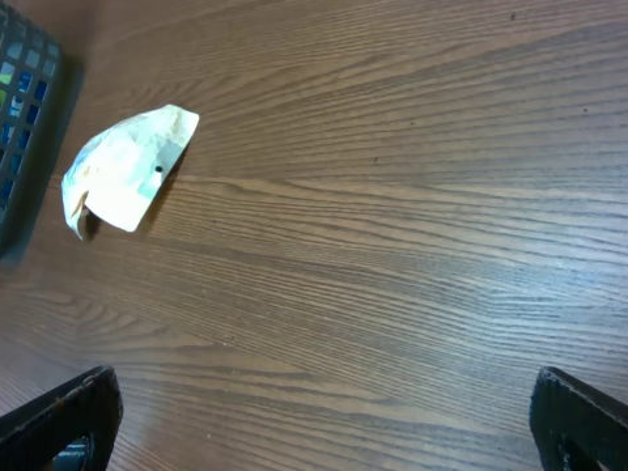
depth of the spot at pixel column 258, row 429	0.365 metres
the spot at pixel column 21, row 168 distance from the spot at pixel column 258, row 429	0.503 metres
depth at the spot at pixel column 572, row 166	0.280 metres
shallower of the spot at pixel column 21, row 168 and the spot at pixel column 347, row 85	The spot at pixel column 347, row 85
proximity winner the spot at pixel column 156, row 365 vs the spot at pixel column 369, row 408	The spot at pixel column 369, row 408
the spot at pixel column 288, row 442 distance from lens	0.348 metres
